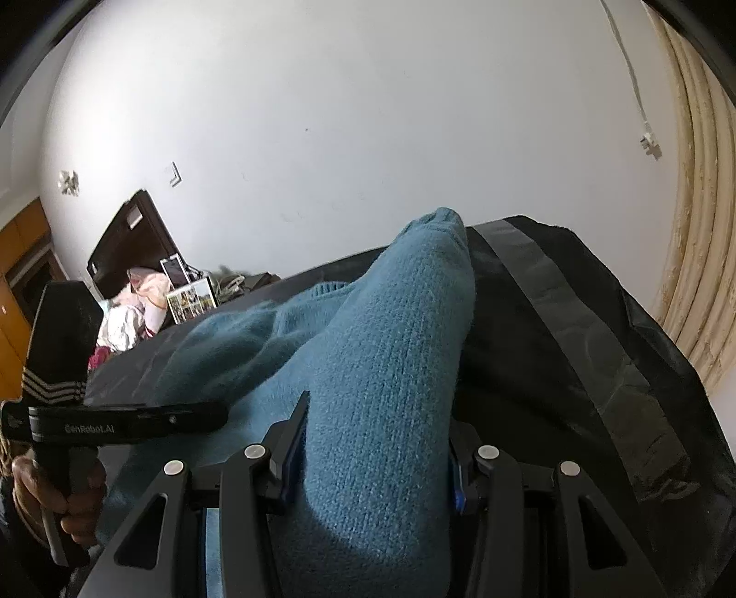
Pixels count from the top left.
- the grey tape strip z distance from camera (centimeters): 18
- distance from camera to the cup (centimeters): No cup visible
